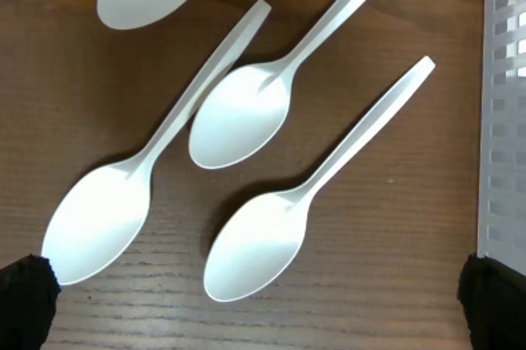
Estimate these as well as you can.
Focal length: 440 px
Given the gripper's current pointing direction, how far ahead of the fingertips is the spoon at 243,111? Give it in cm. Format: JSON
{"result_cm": 12.3}
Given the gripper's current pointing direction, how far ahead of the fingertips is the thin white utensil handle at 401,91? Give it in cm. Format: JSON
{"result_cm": 14.9}
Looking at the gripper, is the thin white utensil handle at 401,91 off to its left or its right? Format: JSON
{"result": "right"}
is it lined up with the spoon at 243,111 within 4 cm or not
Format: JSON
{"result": true}
